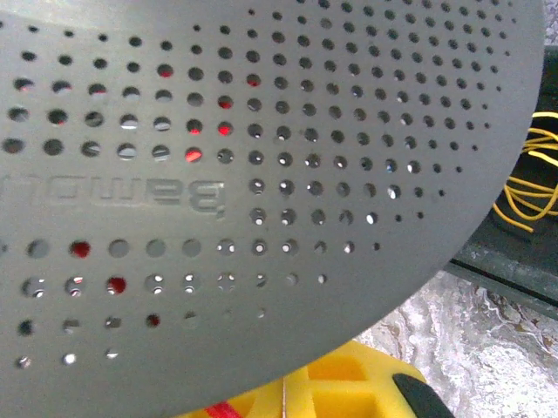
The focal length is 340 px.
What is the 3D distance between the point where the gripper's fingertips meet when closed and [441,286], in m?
0.20

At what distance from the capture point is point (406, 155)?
0.197ft

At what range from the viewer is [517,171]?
27.4cm

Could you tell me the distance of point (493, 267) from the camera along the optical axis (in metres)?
0.21

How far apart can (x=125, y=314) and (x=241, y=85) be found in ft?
0.13

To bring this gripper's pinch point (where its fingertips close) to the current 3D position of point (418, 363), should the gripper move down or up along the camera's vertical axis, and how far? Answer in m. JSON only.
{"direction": "down", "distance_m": 0.070}

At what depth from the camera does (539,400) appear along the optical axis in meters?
0.20

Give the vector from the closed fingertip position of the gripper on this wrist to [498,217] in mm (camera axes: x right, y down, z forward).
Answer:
(169, -29, 170)

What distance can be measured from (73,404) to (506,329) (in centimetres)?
25.7

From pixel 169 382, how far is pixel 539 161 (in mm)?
323

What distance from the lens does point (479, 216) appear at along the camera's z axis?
0.06 metres

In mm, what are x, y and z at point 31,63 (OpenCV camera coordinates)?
(-37, -22, 50)

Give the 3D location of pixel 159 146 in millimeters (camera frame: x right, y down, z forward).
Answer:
(-19, -10, 53)

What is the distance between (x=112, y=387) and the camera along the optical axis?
0.143ft

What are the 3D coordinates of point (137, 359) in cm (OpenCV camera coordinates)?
(-1.9, 2.0, 4.5)

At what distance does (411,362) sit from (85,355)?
0.785 ft

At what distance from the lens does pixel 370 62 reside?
2.52 inches

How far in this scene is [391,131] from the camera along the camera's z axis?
6.1cm

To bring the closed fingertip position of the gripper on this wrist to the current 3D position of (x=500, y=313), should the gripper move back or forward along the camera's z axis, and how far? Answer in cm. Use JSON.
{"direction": "forward", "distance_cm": 13.7}

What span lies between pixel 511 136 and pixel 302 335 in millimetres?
55

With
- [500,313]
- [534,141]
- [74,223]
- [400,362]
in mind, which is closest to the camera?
[74,223]

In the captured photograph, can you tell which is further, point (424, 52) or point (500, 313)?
point (500, 313)

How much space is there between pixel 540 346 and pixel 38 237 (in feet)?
0.88

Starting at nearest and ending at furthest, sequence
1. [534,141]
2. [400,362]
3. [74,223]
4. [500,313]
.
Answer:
1. [74,223]
2. [400,362]
3. [500,313]
4. [534,141]

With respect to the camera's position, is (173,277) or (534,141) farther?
(534,141)

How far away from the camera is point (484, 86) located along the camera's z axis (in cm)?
6.6
